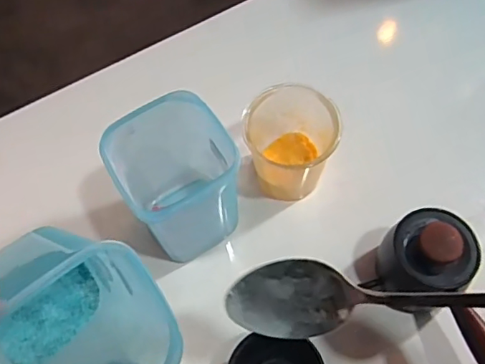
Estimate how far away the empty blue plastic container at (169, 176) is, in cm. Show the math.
Edge pixels: (136, 108), (221, 242)
Real size ≈ 14.9 cm
Apparent size = sqrt((221 - 136)^2 + (242 - 108)^2) = 159 px
Focal length ≈ 530 px
Depth = focal length * real size / apparent size = 530 * 14.9 / 159 = 49.7 cm
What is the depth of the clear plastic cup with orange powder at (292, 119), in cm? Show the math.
Edge pixels: (292, 83), (292, 200)
Real size ≈ 11.7 cm
Apparent size = 200 - 83 = 117 px
Depth = focal length * real size / apparent size = 530 * 11.7 / 117 = 53.0 cm
